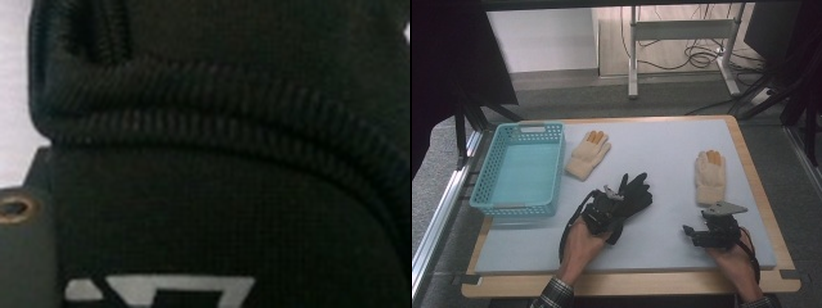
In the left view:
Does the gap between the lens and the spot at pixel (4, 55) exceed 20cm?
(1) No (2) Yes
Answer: 1
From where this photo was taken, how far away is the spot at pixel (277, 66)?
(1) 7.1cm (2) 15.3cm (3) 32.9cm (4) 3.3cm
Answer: 1
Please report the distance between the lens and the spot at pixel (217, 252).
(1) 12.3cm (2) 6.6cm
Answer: 2
